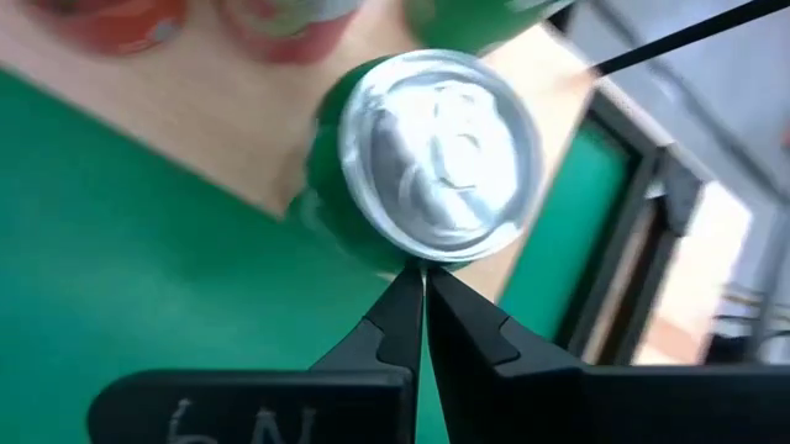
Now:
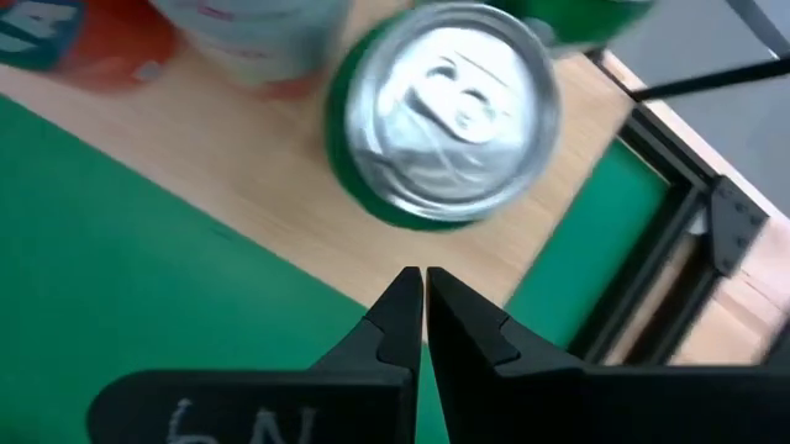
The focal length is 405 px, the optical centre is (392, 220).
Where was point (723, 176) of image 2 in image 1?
[668, 148]
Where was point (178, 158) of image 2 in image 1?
[189, 123]
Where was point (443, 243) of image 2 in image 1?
hidden
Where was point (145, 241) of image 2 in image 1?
[138, 227]
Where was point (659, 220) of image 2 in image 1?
[622, 189]
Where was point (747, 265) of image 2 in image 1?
[695, 228]
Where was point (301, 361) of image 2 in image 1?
[310, 350]
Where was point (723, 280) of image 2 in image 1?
[680, 242]
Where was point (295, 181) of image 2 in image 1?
[309, 147]
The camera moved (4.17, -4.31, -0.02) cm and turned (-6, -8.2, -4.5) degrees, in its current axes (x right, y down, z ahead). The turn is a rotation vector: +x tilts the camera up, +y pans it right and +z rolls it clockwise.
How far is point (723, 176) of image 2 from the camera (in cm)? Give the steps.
Match in image 1: (668, 148)
Lens distortion: small
Without the rotation = (668, 148) rotated by (6, 8.2, 4.5) degrees = (779, 119)
Disparity in y = 119 − 176 = -57 px
Pixels from centre = 119 − 220 = -101 px
Depth = (focal length × move down − pixels from centre × move ahead) ÷ disparity = (405 × (-4.31) − (-101) × (-0.02)) ÷ (-57) = (-1745.55 − 2.02) ÷ (-57) = -1747.57 ÷ (-57) = 30.7 cm
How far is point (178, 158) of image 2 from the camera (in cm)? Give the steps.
Match in image 1: (189, 123)
Lens distortion: small
Without the rotation = (189, 123) rotated by (6, 8.2, 4.5) degrees = (261, 71)
Disparity in y = 71 − 158 = -87 px
Pixels from centre = 71 − 220 = -149 px
Depth = (focal length × move down − pixels from centre × move ahead) ÷ disparity = (405 × (-4.31) − (-149) × (-0.02)) ÷ (-87) = (-1745.55 − 2.98) ÷ (-87) = -1748.53 ÷ (-87) = 20.1 cm
